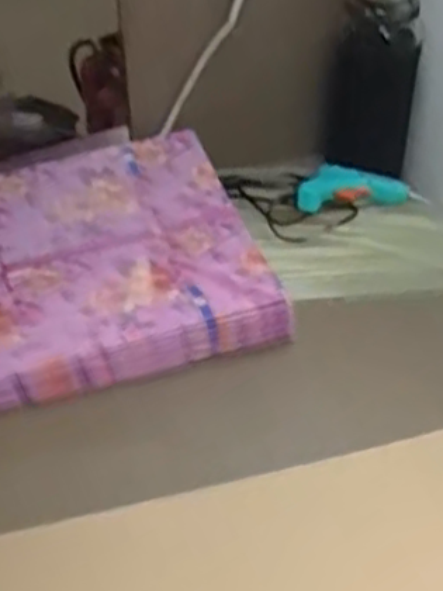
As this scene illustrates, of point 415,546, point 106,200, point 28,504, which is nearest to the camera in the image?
point 415,546

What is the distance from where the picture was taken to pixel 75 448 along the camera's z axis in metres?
0.768

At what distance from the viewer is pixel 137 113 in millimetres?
1006

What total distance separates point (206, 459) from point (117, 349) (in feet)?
0.413

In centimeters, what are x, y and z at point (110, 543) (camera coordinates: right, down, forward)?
(-7.7, 17.3, 62.5)

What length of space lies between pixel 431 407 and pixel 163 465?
26.4 cm

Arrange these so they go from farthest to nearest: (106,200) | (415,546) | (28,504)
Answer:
1. (106,200)
2. (28,504)
3. (415,546)

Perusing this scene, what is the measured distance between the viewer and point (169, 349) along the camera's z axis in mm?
804

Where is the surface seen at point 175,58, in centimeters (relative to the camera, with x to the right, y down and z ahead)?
(-4.6, -24.1, 96.7)

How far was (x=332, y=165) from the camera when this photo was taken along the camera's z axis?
100.6 cm

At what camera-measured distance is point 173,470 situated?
793 millimetres

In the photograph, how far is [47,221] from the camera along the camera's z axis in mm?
914

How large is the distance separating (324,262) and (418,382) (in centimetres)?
16.4

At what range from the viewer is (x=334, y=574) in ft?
2.046

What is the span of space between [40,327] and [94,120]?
131.4 cm

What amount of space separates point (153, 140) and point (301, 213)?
0.616 feet

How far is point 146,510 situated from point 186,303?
0.782ft

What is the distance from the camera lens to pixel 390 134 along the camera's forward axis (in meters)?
1.019

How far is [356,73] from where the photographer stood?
37.45 inches

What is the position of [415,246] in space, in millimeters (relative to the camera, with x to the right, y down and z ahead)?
(202, -50, 946)

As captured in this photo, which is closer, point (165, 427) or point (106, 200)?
point (165, 427)

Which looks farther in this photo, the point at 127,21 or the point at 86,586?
the point at 127,21

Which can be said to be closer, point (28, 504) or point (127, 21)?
point (28, 504)
